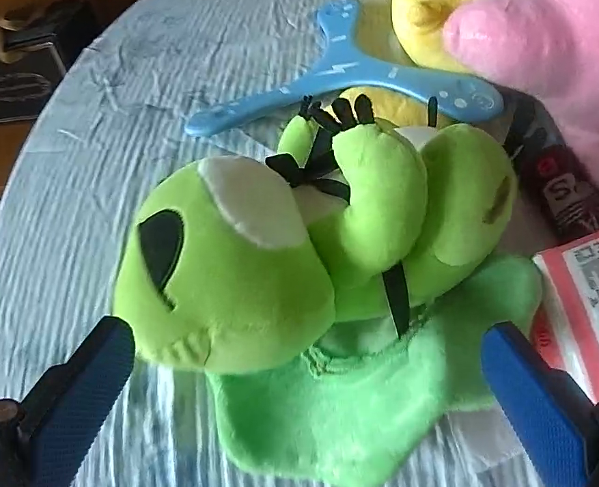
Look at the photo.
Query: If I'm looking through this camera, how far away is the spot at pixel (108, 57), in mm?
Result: ~420 mm
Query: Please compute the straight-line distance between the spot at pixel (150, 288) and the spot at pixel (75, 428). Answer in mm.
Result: ~81 mm
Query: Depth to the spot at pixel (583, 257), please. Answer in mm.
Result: ~210 mm
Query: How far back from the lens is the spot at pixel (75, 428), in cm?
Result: ~8.0 cm
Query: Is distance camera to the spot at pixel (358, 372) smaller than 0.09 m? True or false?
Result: false
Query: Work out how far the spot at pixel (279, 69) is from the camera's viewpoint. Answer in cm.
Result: ~38.6 cm
